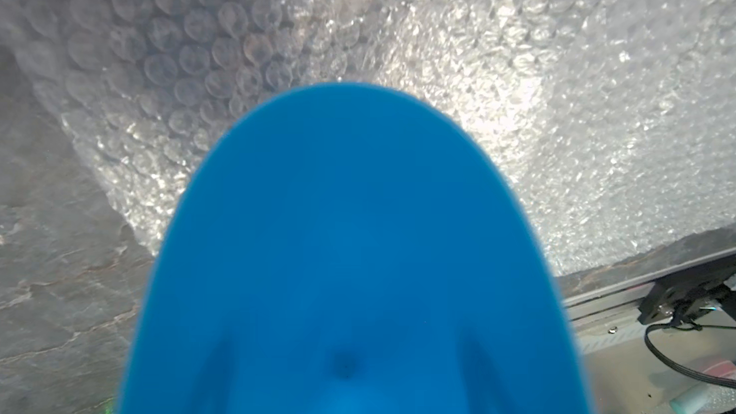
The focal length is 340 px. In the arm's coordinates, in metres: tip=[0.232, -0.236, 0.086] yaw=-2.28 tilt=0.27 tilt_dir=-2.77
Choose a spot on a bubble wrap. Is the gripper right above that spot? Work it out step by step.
Bubble wrap: pixel (586, 4)
Where the gripper would land: (301, 184)
Offset right in the picture ≈ 0.117 m
Offset up in the picture ≈ 0.068 m
Picture right, in the arm's axes = (cos(yaw), sin(yaw)) = (cos(-2.28), sin(-2.28)) = (-0.651, -0.759)
Picture up, in the arm's axes = (-sin(yaw), cos(yaw)) = (0.759, -0.651)
Move = offset right × picture right + offset up × picture up = 0.117 × (-0.651, -0.759) + 0.068 × (0.759, -0.651) = (-0.025, -0.133) m
Goal = tip + move = (0.232, -0.236) + (-0.025, -0.133) = (0.207, -0.369) m
Length of the move = √((-0.025)² + (-0.133)²) = 0.135 m
Lined up (within 0.02 m)? 0.135 ≥ 0.02, so no
